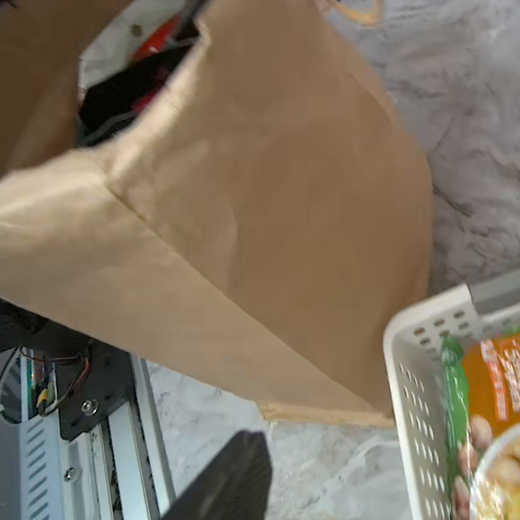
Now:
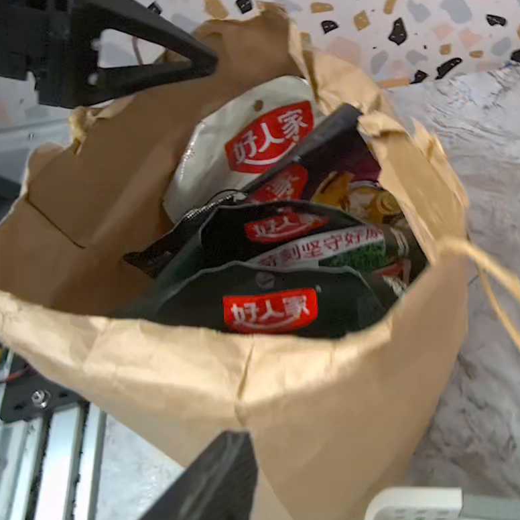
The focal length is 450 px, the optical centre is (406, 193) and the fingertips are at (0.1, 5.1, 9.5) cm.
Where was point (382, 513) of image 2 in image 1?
[400, 338]
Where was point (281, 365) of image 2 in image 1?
[136, 130]
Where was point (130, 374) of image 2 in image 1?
[8, 208]
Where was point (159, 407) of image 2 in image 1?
[51, 229]
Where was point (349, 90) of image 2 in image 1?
out of view
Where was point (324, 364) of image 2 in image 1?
[168, 103]
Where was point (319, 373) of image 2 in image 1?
[167, 112]
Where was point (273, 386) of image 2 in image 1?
[133, 148]
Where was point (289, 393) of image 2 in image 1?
[148, 144]
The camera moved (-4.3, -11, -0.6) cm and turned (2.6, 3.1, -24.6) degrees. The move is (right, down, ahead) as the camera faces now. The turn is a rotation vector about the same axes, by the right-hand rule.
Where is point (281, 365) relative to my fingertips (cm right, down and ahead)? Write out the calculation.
Same point in image 1: (136, 130)
Lens distortion: small
Without the rotation = (136, 130) rotated by (-2.6, -3.1, 24.6) degrees = (154, 35)
Parallax in y = 35 − 365 = -330 px
Pixels from centre = 35 − 193 = -158 px
Depth = (focal length × move down − pixels from centre × move ahead) ÷ parallax = (450 × (-11) − (-158) × (-0.6)) ÷ (-330) = (-4950 − 94.8) ÷ (-330) = -5044.8 ÷ (-330) = 15.3 cm
Right of the camera ≈ -4.2 cm
Down from the camera ≈ 5.4 cm
From the fingertips = (right, down, depth) − fingertips = (-4.2, 5.4, 15.3) − (0.1, 5.1, 9.5) = (-4.3, 0.3, 5.8) cm
Is that point where the fingertips would close? no
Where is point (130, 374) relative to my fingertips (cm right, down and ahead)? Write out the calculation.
Same point in image 1: (8, 208)
Lens distortion: small
Without the rotation = (8, 208) rotated by (-2.6, -3.1, 24.6) degrees = (-7, 49)
Parallax in y = 49 − 374 = -325 px
Pixels from centre = 49 − 193 = -144 px
Depth = (focal length × move down − pixels from centre × move ahead) ÷ parallax = (450 × (-11) − (-144) × (-0.6)) ÷ (-325) = (-4950 − 86.4) ÷ (-325) = -5036.4 ÷ (-325) = 15.5 cm
Right of the camera ≈ -9.5 cm
Down from the camera ≈ 5.8 cm
From the fingertips = (right, down, depth) − fingertips = (-9.5, 5.8, 15.5) − (0.1, 5.1, 9.5) = (-9.6, 0.7, 6.0) cm
Is that point where the fingertips would close? no
